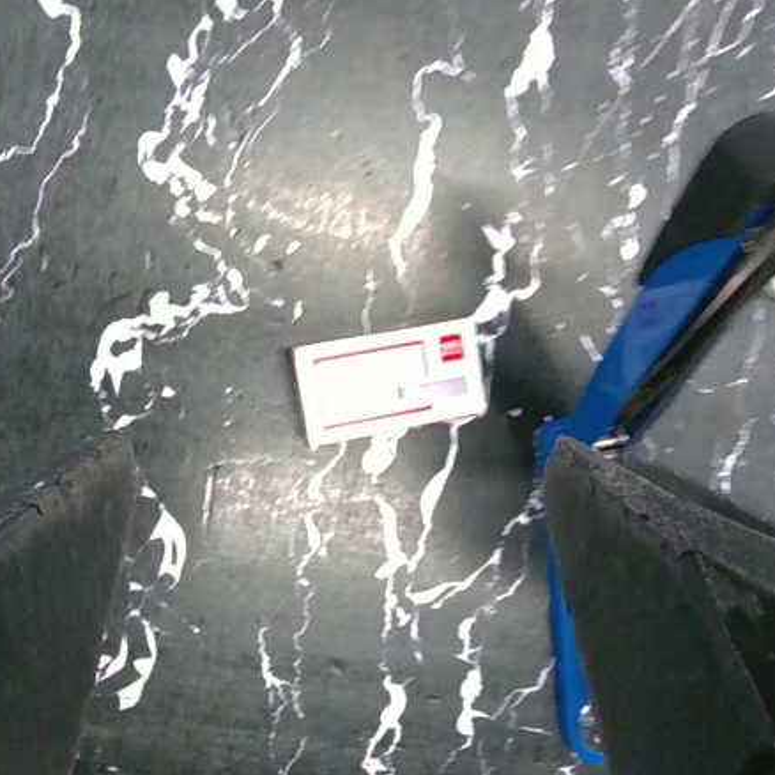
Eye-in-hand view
Tip to tip, the white box at (x=386, y=381) measures about 3 inches.
